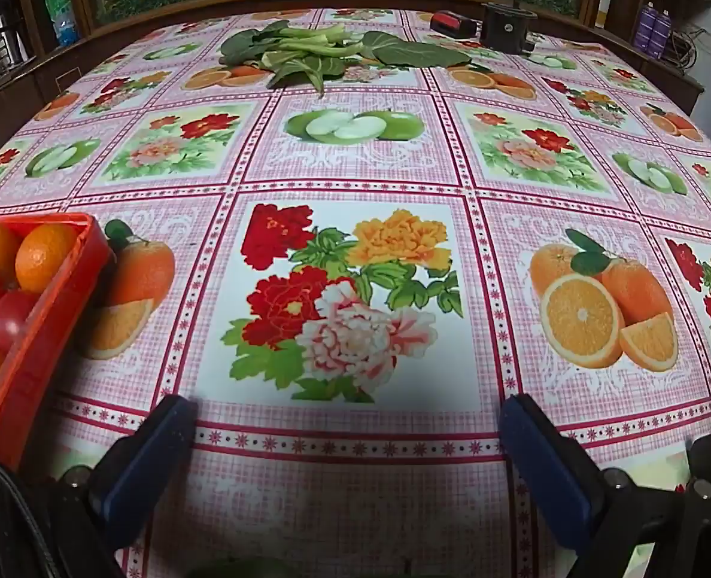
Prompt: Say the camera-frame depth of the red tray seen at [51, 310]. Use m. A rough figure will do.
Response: 0.10 m

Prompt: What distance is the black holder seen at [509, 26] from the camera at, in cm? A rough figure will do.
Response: 33 cm

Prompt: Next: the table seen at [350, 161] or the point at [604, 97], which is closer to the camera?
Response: The table seen at [350, 161]

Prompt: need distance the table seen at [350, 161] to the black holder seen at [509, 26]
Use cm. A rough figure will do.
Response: 34 cm

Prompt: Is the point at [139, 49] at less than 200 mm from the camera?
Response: No

